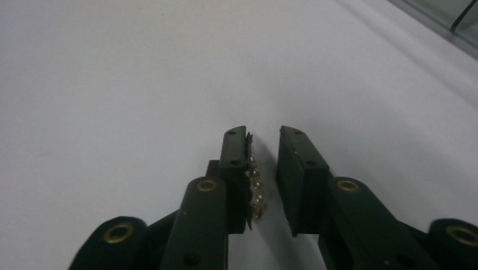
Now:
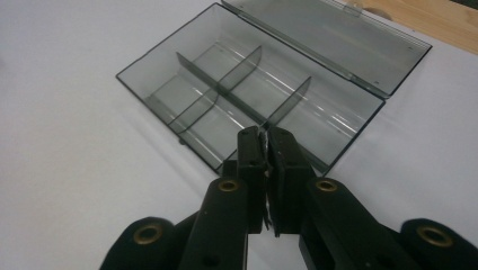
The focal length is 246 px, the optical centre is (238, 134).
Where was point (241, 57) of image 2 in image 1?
out of view
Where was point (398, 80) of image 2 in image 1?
out of view
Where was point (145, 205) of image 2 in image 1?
[318, 57]
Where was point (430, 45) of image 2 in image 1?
out of view
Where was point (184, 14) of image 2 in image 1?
out of view
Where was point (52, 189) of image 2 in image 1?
[183, 24]
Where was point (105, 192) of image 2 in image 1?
[256, 36]
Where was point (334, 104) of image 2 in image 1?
out of view
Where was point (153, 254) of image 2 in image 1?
on the gripper
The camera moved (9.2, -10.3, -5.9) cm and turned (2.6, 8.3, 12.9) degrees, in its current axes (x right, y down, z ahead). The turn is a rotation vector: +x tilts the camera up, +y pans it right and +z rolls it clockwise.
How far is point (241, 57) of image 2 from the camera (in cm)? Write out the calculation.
Match in image 1: out of view, so can't triangulate
Depth by eye ≈ 26.3 cm
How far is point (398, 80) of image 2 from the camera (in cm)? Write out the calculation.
Match in image 1: out of view, so can't triangulate
Depth by eye ≈ 23.4 cm
